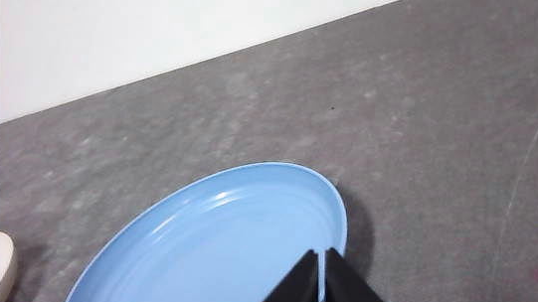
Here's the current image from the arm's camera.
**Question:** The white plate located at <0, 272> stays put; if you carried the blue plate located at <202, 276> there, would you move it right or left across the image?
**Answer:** Left.

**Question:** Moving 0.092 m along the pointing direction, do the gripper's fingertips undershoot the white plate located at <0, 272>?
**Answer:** Yes.

